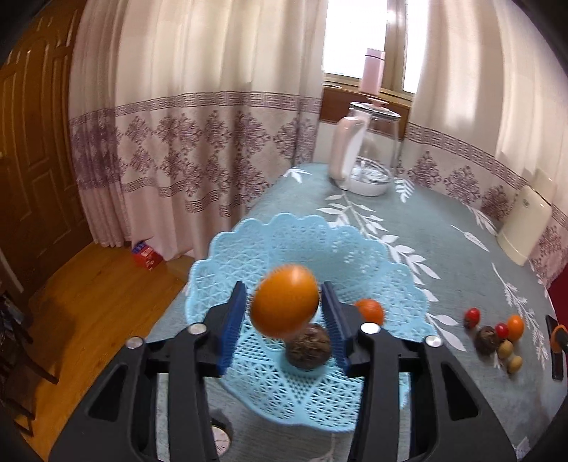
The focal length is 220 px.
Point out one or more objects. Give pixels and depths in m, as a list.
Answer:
- pale blue lattice basket (249,242): 0.220 m
- smooth orange (284,306): 0.097 m
- small orange (370,312): 0.178 m
- dark rough round fruit (308,344): 0.155 m
- grey-blue leaf-print counter (444,249): 0.314 m

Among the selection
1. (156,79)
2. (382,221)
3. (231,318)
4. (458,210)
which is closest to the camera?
(231,318)

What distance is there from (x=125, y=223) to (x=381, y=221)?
55.14 inches

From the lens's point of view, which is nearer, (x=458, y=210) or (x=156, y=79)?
(x=458, y=210)

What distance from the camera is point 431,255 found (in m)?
0.299

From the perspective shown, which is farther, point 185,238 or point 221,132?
point 185,238

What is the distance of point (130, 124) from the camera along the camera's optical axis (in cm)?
74.9

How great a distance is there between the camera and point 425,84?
1.245ft

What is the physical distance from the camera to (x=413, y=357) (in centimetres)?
6.0

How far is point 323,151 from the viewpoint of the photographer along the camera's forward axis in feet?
2.192

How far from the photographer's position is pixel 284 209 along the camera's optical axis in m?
0.345

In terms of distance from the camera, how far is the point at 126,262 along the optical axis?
1.096 meters

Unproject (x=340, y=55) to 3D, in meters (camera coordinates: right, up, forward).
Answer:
(0.216, 0.652, 0.589)

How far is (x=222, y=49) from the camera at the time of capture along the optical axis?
471 millimetres

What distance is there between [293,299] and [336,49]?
2.874ft

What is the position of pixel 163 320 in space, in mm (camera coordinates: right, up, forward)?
(-118, -87, 182)

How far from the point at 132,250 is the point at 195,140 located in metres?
0.859
